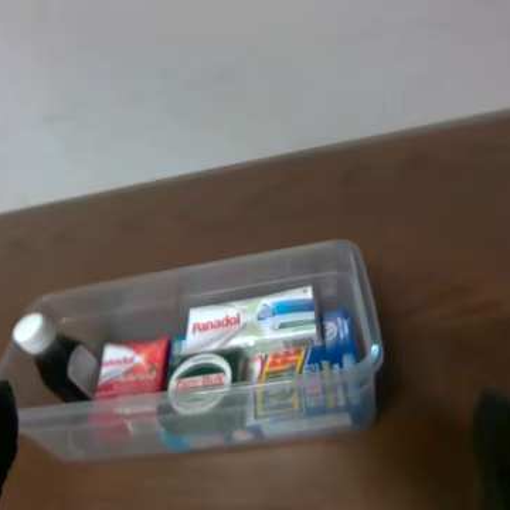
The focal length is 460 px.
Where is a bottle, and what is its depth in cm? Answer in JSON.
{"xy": [65, 360], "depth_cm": 42.0}
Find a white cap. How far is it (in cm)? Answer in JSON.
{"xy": [34, 330], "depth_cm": 39.5}
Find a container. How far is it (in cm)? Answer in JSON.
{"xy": [131, 309], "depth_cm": 45.8}
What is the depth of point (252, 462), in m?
0.374
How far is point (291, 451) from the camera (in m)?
0.372
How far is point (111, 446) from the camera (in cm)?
39.6
